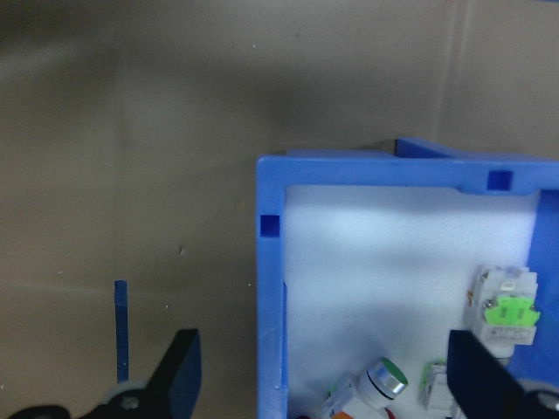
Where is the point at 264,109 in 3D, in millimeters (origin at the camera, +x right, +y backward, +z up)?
(-14, -291, 72)

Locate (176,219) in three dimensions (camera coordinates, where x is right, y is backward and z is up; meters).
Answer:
(-0.082, -0.311, -0.007)

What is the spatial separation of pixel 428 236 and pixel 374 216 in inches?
1.68

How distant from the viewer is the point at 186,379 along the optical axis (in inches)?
4.94

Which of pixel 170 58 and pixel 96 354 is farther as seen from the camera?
pixel 96 354

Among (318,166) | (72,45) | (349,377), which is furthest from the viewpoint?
(349,377)

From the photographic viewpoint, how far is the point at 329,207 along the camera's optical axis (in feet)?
0.965

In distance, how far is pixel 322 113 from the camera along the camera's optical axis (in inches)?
11.48

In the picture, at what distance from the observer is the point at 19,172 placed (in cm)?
30.3

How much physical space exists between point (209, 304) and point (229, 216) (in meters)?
0.076

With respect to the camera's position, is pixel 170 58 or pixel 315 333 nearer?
pixel 170 58

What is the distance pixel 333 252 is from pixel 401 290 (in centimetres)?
6.0

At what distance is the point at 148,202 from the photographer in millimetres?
308

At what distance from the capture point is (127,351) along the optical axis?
339 mm

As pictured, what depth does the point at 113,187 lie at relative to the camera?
305 mm

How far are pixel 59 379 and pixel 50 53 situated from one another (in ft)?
0.869

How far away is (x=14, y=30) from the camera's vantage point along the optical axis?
279mm

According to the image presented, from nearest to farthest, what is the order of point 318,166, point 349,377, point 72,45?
point 318,166, point 72,45, point 349,377

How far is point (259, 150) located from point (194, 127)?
5.0 cm

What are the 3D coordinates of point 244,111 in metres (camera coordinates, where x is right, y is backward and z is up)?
(-0.028, -0.291, 0.071)

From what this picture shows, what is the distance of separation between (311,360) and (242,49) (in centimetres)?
24.1

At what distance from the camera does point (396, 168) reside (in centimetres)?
16.7

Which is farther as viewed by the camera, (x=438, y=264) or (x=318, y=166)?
(x=438, y=264)
